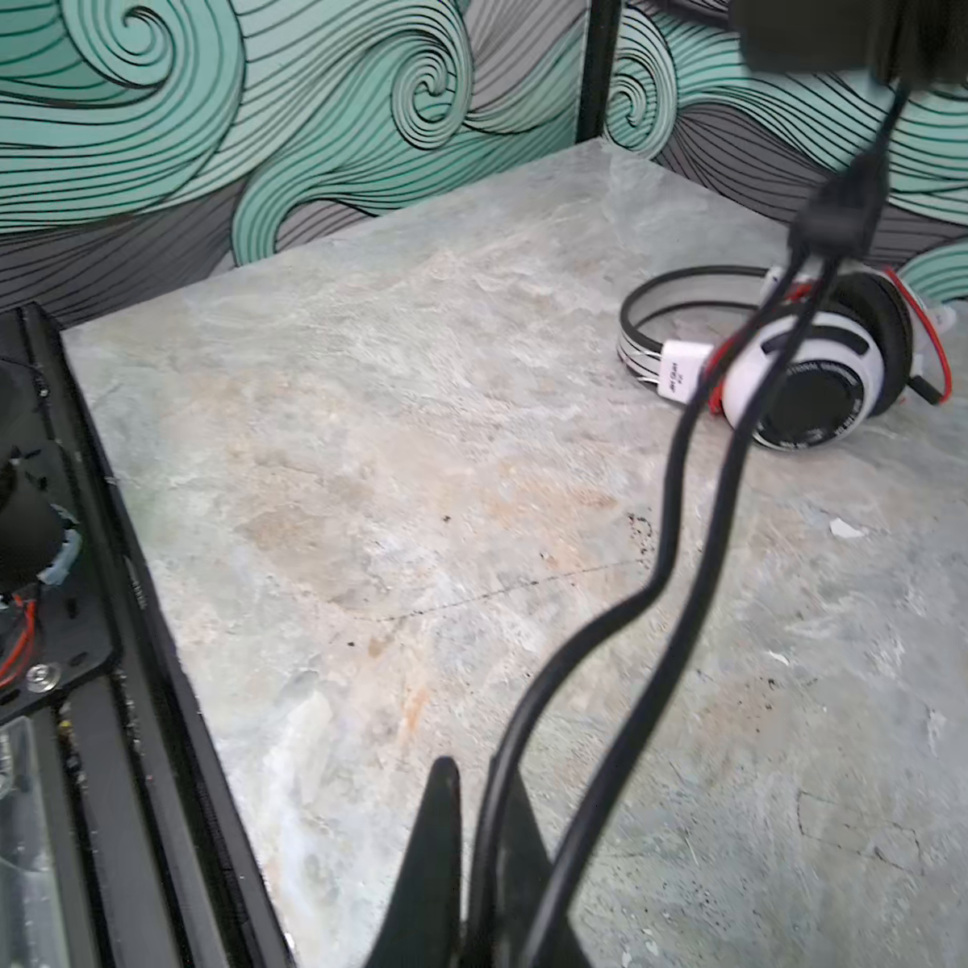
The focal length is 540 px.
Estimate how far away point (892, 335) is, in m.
0.36
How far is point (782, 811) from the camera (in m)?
0.28
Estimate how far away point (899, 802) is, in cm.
27.7
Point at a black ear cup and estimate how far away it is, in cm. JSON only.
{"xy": [866, 300], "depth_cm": 37.9}
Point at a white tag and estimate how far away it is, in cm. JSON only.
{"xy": [684, 357], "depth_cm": 40.2}
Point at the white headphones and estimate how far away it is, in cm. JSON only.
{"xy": [856, 365], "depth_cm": 34.9}
